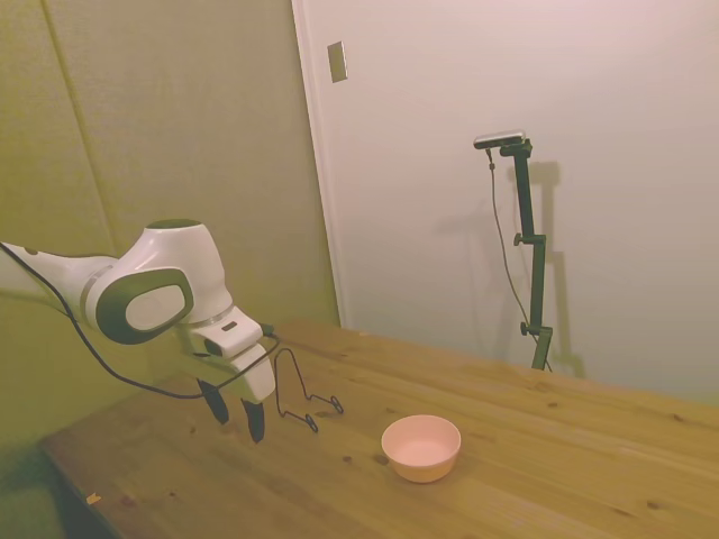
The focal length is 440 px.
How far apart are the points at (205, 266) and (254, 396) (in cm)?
18.8
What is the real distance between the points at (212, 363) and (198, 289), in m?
0.130
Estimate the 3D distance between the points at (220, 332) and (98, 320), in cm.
14.4
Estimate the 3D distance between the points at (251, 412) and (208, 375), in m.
0.086
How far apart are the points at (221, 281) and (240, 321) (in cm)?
6.2
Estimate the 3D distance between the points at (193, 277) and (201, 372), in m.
0.181
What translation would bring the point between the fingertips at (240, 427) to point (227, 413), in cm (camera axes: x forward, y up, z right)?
2.6, 1.3, -2.9
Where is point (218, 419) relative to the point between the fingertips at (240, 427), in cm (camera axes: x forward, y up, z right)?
1.4, 0.8, -4.0
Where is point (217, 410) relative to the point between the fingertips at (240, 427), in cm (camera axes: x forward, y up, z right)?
0.9, 2.4, -4.1
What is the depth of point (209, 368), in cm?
64.9
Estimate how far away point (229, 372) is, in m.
0.615
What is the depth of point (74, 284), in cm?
54.4
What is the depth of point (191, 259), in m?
0.562
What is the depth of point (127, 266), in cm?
51.8
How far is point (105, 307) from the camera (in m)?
0.491
